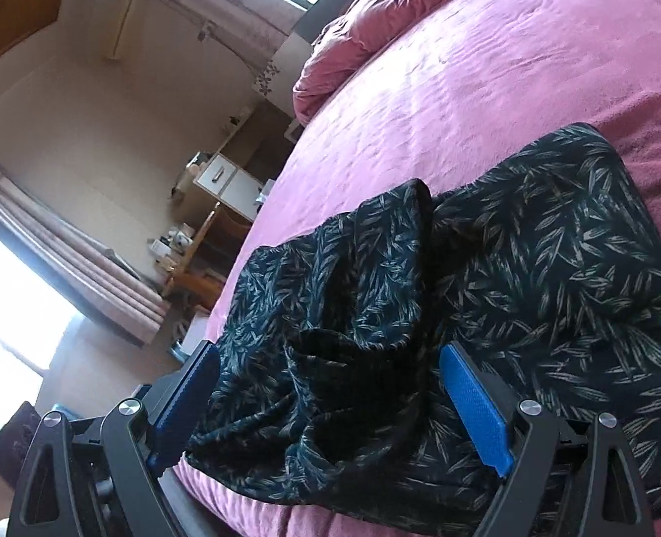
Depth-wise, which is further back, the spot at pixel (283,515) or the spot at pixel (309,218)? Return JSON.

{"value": "spot at pixel (309,218)"}

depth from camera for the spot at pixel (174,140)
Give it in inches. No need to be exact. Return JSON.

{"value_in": 77}

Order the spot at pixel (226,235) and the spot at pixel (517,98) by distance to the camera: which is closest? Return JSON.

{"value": "spot at pixel (517,98)"}

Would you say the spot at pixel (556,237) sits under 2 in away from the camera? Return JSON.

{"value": false}

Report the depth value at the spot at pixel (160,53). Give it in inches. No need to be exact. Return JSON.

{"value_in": 66}

